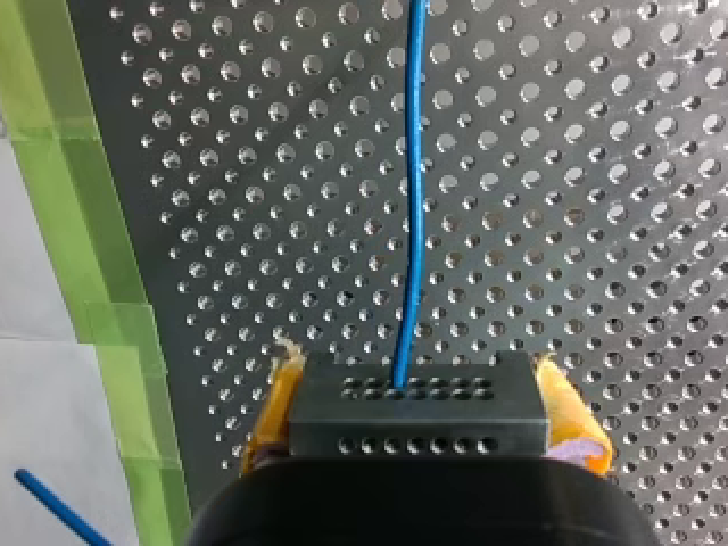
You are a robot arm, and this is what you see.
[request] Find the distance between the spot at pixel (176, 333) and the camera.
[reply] 39.8 cm.
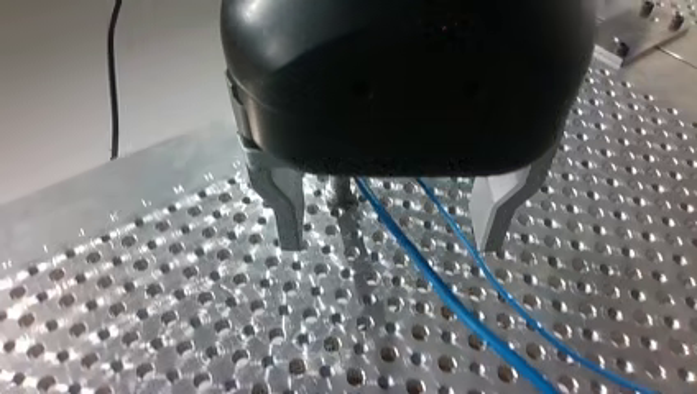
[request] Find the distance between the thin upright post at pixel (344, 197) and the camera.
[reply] 30.8 cm.
